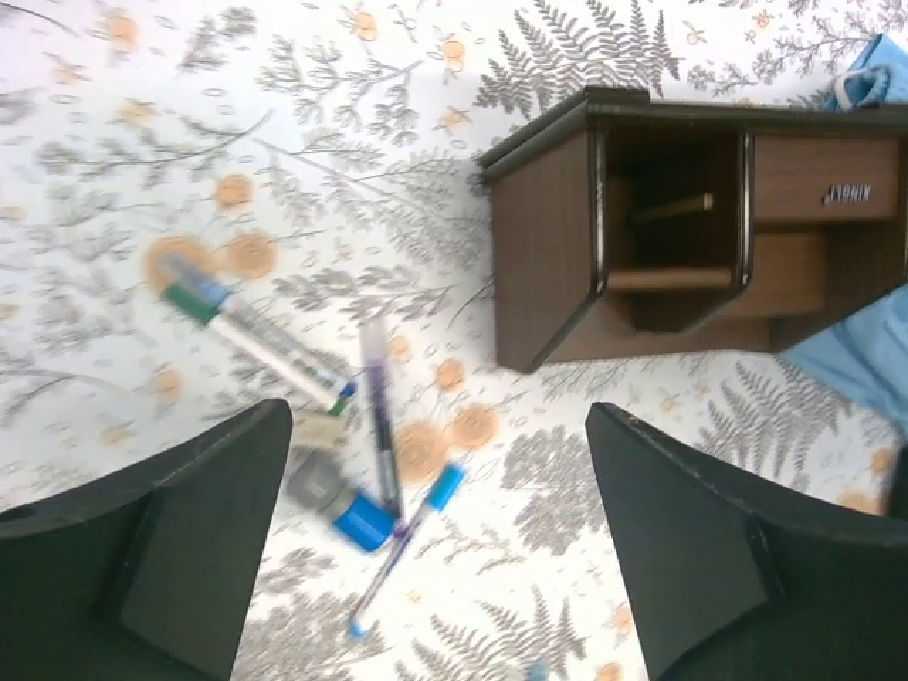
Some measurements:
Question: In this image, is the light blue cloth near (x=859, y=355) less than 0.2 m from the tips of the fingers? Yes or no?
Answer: no

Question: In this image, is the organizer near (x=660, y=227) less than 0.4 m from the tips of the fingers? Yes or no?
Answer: yes

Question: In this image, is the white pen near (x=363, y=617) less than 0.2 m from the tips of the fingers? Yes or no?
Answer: no

